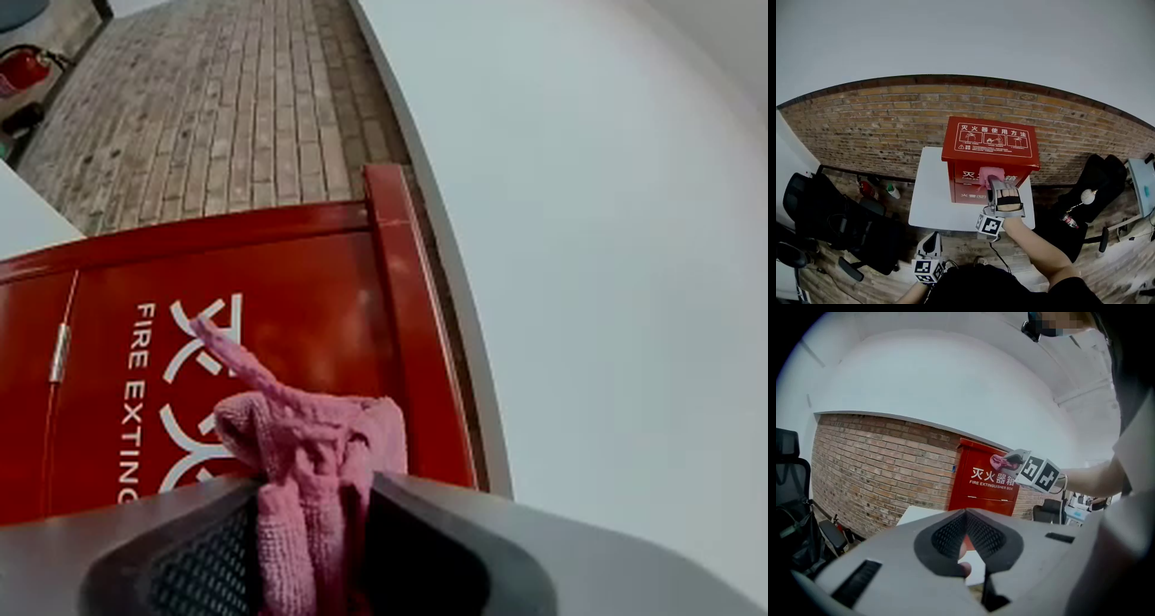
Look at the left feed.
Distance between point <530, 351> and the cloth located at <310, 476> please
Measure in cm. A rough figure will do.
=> Roughly 46 cm
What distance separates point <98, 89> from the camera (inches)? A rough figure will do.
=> Roughly 36 in
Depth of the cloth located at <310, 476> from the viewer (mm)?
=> Roughly 88 mm
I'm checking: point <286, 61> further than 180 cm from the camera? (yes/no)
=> No
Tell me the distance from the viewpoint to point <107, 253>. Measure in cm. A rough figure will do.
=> Roughly 17 cm
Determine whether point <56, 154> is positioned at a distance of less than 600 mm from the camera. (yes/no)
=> No
